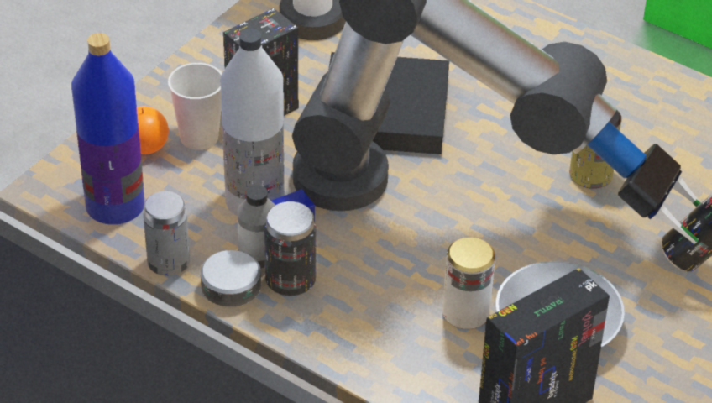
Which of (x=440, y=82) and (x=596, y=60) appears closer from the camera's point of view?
(x=596, y=60)

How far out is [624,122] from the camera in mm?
2856

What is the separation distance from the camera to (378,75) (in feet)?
8.343

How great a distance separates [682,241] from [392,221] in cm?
42.5

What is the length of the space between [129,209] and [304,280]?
29.7cm

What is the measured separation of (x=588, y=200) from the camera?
2727 millimetres

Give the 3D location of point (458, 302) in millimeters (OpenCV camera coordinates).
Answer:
(140, 139, 2498)

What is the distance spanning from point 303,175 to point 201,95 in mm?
223

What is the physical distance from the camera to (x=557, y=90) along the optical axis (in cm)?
249.0

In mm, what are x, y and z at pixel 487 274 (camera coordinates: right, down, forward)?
(178, 98, 2465)

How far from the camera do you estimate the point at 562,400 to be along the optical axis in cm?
239.9

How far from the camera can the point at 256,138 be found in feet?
8.445

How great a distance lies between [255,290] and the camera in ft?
8.388

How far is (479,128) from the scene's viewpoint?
283.9 centimetres

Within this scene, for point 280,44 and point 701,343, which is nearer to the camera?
point 701,343

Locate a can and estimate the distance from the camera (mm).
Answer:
(230,278), 2549 mm

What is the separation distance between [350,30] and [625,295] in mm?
541

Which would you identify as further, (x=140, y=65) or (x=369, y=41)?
(x=140, y=65)

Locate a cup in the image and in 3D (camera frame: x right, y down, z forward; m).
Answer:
(196, 104), at (-0.237, -0.144, 2.714)
